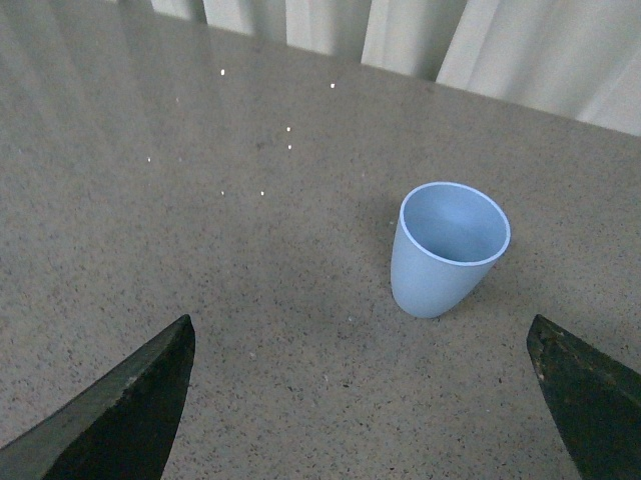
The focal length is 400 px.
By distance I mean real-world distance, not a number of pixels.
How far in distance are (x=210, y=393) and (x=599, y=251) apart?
0.399m

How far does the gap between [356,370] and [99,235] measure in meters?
0.284

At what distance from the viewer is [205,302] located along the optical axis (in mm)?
352

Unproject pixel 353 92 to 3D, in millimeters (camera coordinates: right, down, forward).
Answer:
(48, -224, 581)

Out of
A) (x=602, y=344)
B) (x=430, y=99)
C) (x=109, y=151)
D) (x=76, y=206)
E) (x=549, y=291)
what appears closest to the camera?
(x=602, y=344)

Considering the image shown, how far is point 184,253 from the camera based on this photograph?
38.5 cm

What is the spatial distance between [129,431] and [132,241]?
35.8 cm

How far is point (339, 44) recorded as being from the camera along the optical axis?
25.04 inches

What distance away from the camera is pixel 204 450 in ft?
0.914

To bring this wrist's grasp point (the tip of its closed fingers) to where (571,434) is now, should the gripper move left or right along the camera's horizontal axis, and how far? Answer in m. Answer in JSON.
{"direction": "right", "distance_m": 0.045}

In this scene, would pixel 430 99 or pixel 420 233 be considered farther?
pixel 430 99

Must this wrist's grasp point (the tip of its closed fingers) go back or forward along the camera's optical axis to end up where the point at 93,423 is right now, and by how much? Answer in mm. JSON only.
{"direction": "back", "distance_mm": 38}

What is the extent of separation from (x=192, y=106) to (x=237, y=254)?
27.2cm

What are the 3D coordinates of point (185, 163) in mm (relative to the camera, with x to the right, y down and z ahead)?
(-158, -97, 468)

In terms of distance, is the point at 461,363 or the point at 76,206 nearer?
the point at 461,363

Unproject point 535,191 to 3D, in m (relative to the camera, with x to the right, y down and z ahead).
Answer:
(0.250, -0.063, 0.461)

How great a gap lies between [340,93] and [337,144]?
122mm

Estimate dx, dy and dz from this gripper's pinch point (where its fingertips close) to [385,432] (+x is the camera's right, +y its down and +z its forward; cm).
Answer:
(3.8, 11.5, 18.8)

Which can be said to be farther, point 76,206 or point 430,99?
point 430,99

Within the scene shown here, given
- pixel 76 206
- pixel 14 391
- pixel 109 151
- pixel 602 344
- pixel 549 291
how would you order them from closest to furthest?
1. pixel 14 391
2. pixel 602 344
3. pixel 549 291
4. pixel 76 206
5. pixel 109 151

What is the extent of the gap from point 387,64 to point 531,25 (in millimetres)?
204

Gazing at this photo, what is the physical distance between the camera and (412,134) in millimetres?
521

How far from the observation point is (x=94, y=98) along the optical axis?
55.0cm

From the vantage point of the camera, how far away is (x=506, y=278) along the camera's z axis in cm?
38.0

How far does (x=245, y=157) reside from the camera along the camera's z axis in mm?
478

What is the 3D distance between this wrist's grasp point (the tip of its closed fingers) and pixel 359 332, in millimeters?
244

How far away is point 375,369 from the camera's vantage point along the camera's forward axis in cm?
31.9
